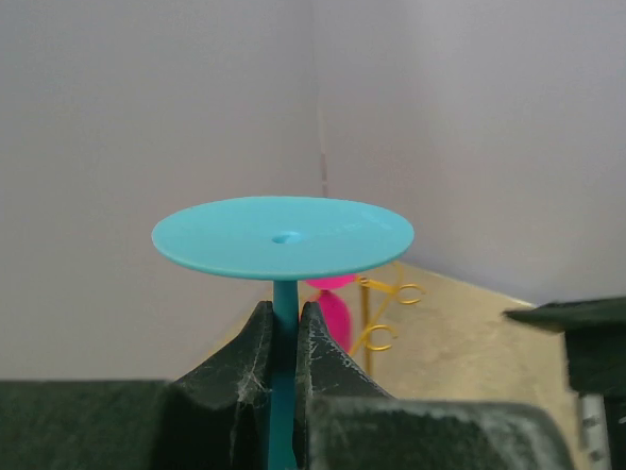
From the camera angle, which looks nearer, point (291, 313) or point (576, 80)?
point (291, 313)

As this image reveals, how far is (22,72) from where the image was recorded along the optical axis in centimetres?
45.7

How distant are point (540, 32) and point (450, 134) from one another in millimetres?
230

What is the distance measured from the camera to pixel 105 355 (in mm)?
651

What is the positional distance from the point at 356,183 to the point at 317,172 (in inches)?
4.08

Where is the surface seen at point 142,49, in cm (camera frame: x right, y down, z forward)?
(-23.3, -25.4, 56.8)

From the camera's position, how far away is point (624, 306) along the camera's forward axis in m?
0.235

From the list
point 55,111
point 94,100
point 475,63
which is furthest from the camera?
point 475,63

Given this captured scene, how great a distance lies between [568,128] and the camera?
0.702 m

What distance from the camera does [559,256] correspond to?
2.722 feet

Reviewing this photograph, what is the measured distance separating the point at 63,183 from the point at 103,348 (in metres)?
0.270

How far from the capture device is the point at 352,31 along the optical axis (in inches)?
32.72

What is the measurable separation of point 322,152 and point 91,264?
0.613 m

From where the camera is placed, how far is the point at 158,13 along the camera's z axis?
56.9cm

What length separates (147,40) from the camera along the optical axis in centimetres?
56.8

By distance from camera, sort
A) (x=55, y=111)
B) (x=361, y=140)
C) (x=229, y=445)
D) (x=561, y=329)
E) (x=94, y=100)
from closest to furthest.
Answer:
(x=229, y=445)
(x=561, y=329)
(x=55, y=111)
(x=94, y=100)
(x=361, y=140)

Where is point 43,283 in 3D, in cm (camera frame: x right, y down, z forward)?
(-35.6, 6.4, 54.1)

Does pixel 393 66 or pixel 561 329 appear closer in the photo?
pixel 561 329

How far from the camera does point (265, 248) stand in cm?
11.3

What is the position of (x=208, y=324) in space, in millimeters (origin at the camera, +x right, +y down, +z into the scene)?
(-213, 183, 841)

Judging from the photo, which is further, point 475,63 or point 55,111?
point 475,63

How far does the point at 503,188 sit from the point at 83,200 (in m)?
0.742

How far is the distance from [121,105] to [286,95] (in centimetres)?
38.1
